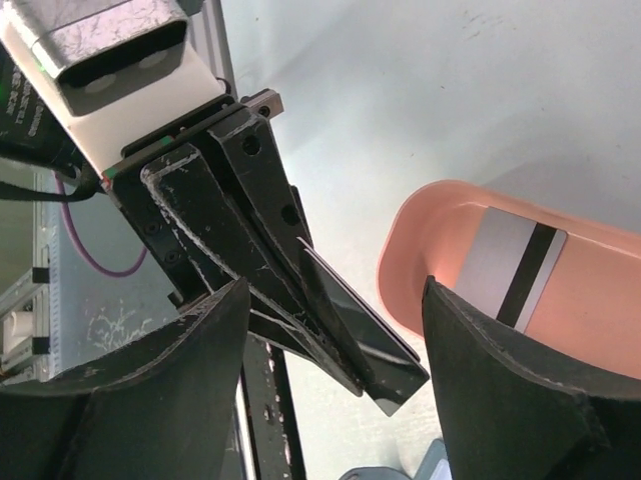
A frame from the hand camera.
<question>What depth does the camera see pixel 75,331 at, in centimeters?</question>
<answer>Approx. 67.6 cm</answer>
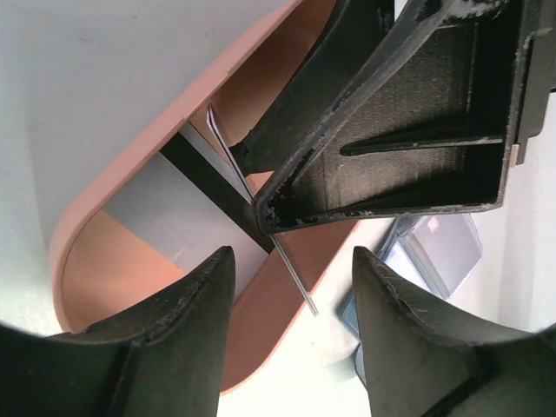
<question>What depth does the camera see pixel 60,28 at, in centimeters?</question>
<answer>Approx. 14.7 cm</answer>
